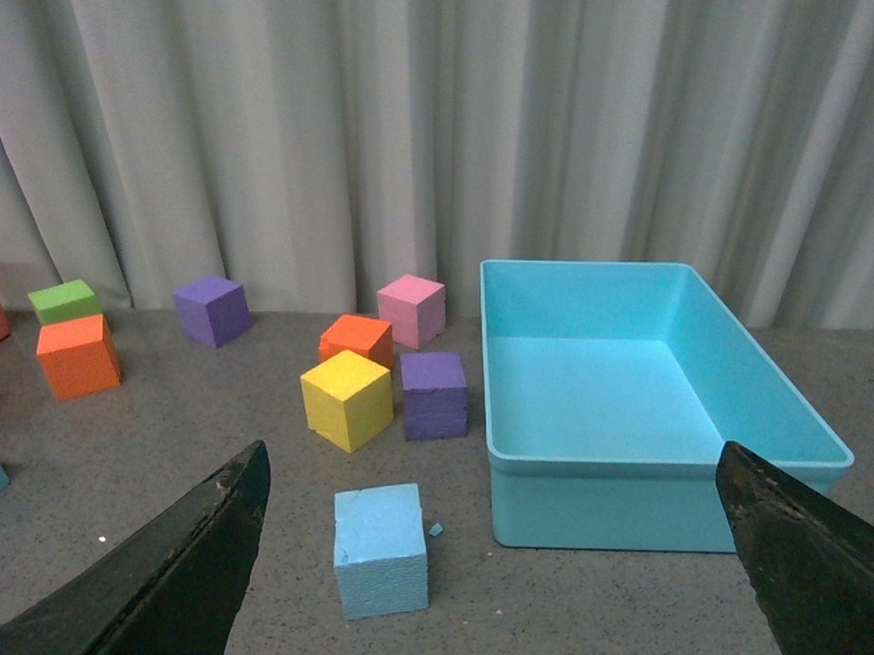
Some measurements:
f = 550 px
How much farther forward along the tool axis is the yellow foam cube than the fingertips?
A. 31.3 cm B. 15.0 cm C. 3.5 cm D. 7.2 cm
=> A
The gripper needs to line up with the yellow foam cube; what side-to-side move does that take?
A. left 8.8 cm B. right 8.8 cm
=> A
